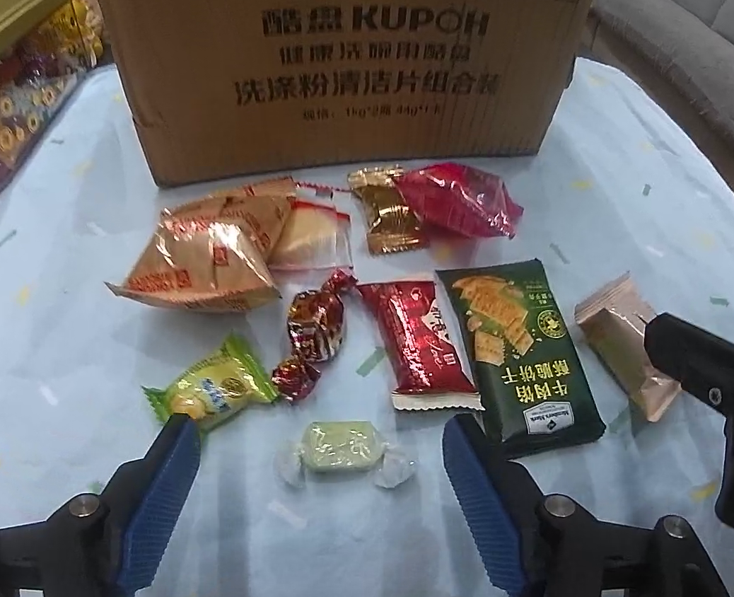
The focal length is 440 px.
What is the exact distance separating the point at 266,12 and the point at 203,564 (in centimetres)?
20.9

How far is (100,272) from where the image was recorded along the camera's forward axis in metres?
0.181

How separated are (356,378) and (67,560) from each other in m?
0.121

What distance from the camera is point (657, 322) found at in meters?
0.116

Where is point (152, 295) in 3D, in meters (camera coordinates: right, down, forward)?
(-0.077, -0.001, 0.144)

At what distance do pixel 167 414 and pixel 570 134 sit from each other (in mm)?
302

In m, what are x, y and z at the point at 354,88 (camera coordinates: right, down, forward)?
(-0.004, -0.099, 0.190)

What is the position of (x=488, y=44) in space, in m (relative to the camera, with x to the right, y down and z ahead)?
(0.062, -0.122, 0.179)

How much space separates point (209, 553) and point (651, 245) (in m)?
0.268

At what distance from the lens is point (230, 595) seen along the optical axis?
11.2 centimetres

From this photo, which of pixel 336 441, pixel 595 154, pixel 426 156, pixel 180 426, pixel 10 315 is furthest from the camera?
pixel 595 154

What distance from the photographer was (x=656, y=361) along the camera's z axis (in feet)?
0.390

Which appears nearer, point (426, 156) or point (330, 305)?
point (330, 305)

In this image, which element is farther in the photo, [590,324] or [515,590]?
[590,324]

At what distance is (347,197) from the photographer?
0.709ft

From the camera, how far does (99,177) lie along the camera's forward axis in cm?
22.0

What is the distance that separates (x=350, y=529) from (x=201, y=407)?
0.065m

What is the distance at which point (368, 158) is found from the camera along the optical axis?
0.754 ft

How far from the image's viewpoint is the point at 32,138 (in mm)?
240

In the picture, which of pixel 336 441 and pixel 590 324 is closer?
pixel 336 441

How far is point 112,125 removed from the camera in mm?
252

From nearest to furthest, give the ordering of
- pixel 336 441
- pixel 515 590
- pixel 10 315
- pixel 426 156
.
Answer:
pixel 515 590 → pixel 336 441 → pixel 10 315 → pixel 426 156

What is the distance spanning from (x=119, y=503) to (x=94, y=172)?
0.227 meters
